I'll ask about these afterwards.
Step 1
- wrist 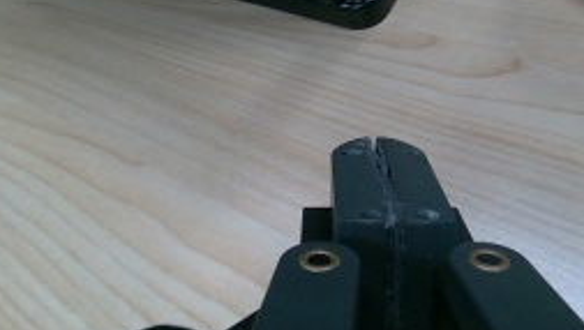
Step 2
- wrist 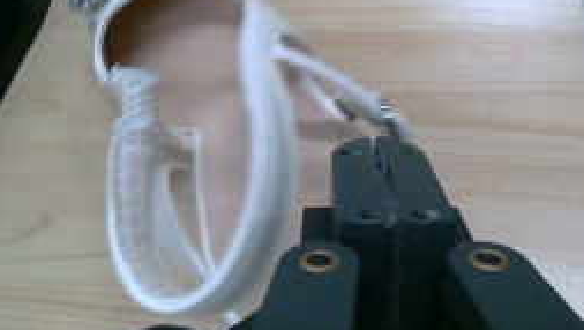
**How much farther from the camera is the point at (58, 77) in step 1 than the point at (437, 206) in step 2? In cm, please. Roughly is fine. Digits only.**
16

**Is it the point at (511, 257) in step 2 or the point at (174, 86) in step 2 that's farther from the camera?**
point at (174, 86) in step 2

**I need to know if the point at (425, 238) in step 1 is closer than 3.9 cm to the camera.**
No.

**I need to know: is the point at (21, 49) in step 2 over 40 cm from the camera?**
No.

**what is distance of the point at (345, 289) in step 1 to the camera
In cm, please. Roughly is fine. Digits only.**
7

